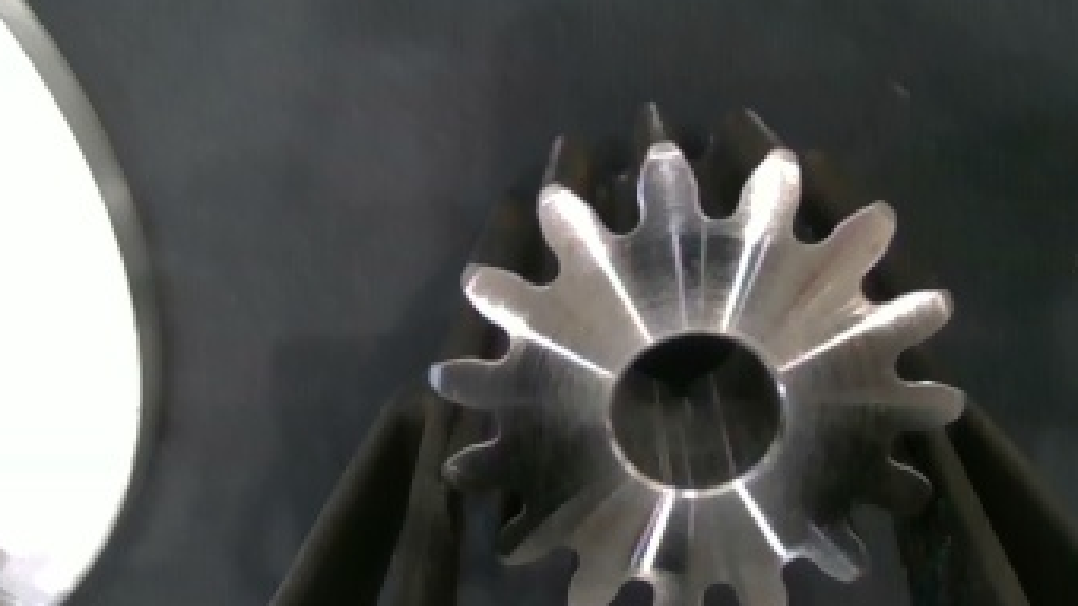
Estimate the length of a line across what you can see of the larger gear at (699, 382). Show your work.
Real span ≈ 4.5 cm
Opposite edges: (538, 557), (859, 210)
Span in pixels = √((859 - 538)² + (557 - 210)²) = 473 px
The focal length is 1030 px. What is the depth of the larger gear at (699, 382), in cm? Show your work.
Distance from the camera = focal length × real span / span in pixels = 1030 × 4.5 / 473 = 9.8 cm
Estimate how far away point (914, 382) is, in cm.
9.8
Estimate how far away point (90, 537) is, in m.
0.15
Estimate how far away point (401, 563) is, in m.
0.09
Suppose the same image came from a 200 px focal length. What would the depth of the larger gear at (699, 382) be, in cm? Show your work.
Distance from the camera = focal length × real span / span in pixels = 200 × 4.5 / 473 = 1.9 cm
